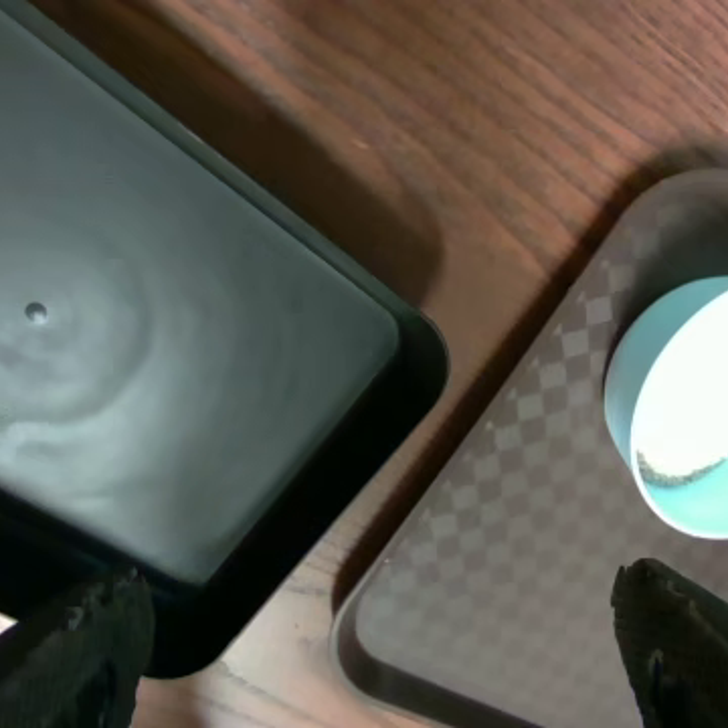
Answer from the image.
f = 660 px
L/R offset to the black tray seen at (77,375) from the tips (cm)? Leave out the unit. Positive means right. -11.9
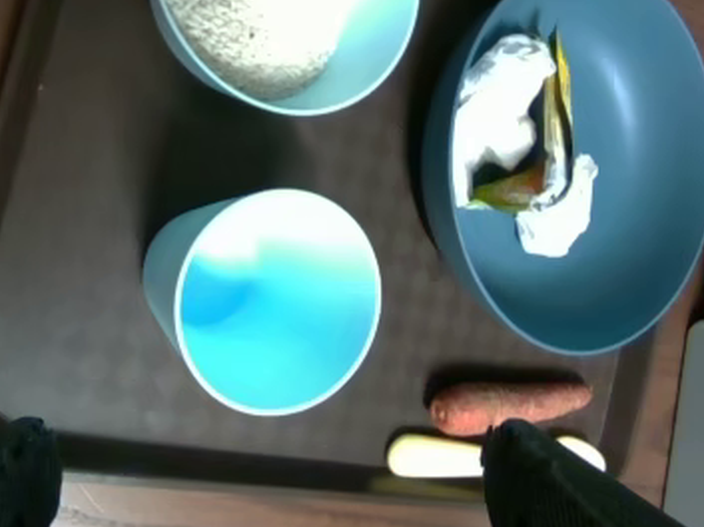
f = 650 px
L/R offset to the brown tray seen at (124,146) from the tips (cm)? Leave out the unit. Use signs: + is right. -6.1
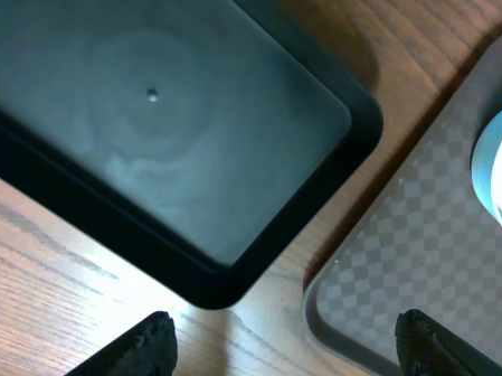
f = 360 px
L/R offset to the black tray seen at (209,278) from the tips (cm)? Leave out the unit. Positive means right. -5.9
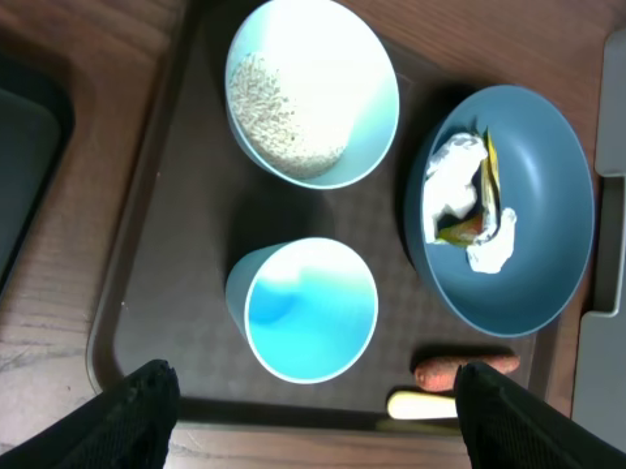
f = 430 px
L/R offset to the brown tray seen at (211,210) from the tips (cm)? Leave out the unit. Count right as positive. -6.8
